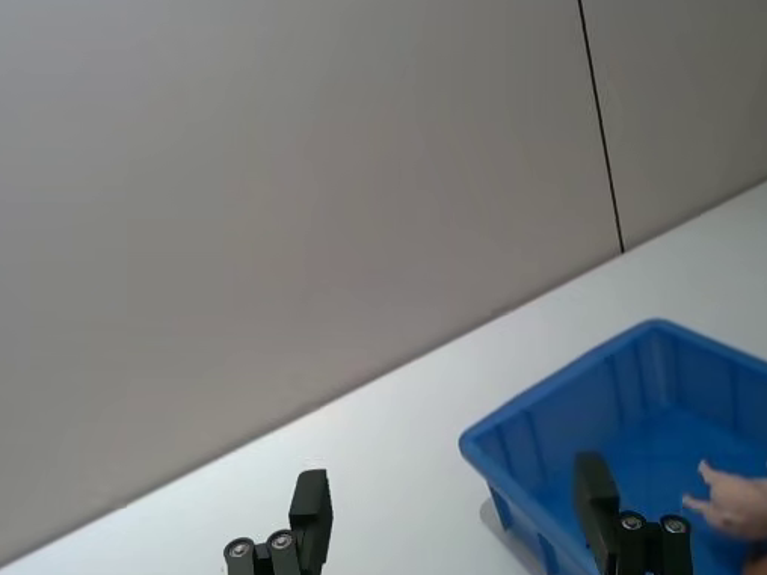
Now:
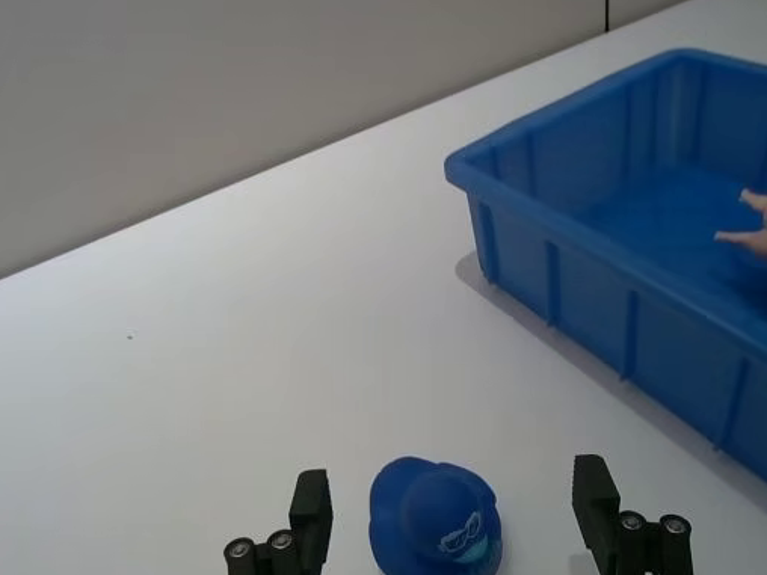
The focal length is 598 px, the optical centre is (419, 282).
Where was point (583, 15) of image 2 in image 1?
[595, 241]
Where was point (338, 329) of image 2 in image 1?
[383, 571]
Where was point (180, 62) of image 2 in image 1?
[265, 328]
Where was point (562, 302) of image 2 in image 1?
[554, 562]
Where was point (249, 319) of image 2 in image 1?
hidden
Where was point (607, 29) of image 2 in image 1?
[622, 250]
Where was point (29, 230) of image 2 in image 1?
[147, 464]
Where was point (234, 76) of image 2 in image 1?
[307, 332]
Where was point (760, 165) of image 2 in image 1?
[731, 419]
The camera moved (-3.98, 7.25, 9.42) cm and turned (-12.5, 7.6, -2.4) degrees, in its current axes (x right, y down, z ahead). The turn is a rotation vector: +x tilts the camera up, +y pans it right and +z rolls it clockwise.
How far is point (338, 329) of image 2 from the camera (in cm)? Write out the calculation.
In image 1: (383, 571)
Lens distortion: small
Corrected for the turn = (383, 571) rotated by (12.5, -7.6, 2.4) degrees = (299, 423)
Parallax in y = 423 - 329 = 94 px
Pixels from centre = 423 - 282 = 141 px
Depth = (focal length * move down - pixels from centre * move ahead) / parallax = (598 * 7.25 - 141 * 9.42) / 94 = (4335.5 - 1328.22) / 94 = 3007.28 / 94 = 32.0 cm
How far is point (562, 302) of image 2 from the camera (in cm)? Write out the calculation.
In image 1: (554, 562)
Lens distortion: small
Corrected for the turn = (554, 562) rotated by (12.5, -7.6, 2.4) degrees = (458, 415)
Parallax in y = 415 - 302 = 113 px
Pixels from centre = 415 - 282 = 133 px
Depth = (focal length * move down - pixels from centre * move ahead) / parallax = (598 * 7.25 - 133 * 9.42) / 113 = (4335.5 - 1252.86) / 113 = 3082.64 / 113 = 27.3 cm
